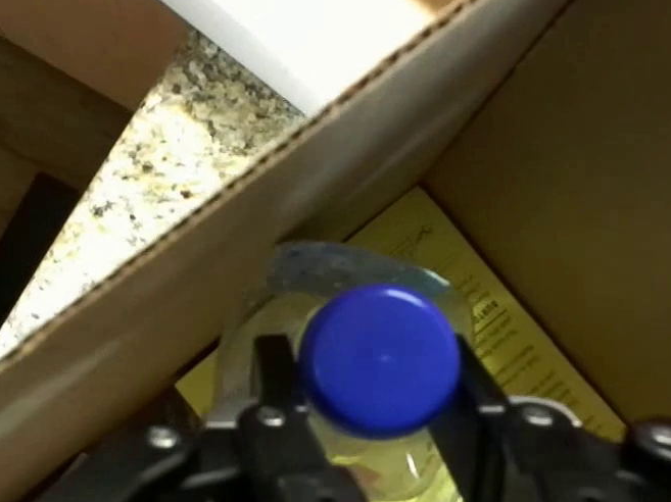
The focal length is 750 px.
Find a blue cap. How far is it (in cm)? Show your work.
Pixel: (377, 349)
Edge pixels: (325, 415), (435, 305)
Span in pixels = √((435 - 325)² + (415 - 305)²) = 156 px
True span ≈ 3.1 cm
Depth = focal length × true span / span in pixels = 750 × 3.1 / 156 = 14.9 cm
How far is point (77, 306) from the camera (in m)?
0.114
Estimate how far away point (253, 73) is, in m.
0.379
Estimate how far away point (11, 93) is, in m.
1.249
